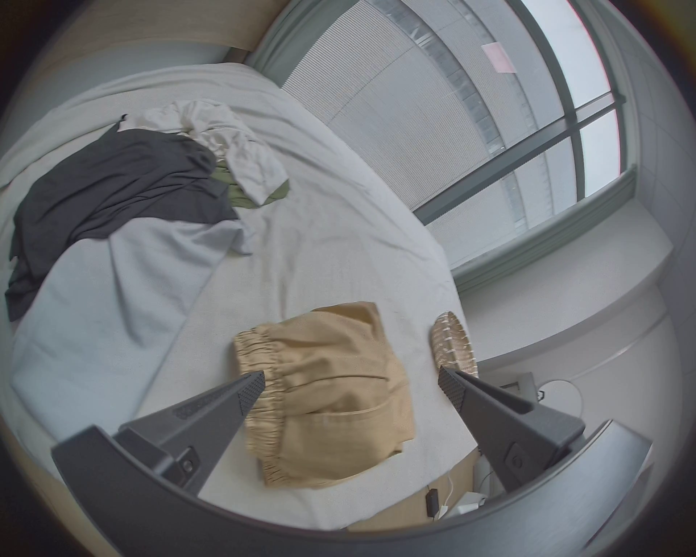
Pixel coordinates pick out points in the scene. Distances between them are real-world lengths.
range point [421, 166] to point [416, 233] = 22 inches
camera depth of point [237, 176] = 11 inches
line length point [314, 225] to point [457, 194] = 51 inches
how much farther point [433, 325] is than point [314, 225] = 7 inches
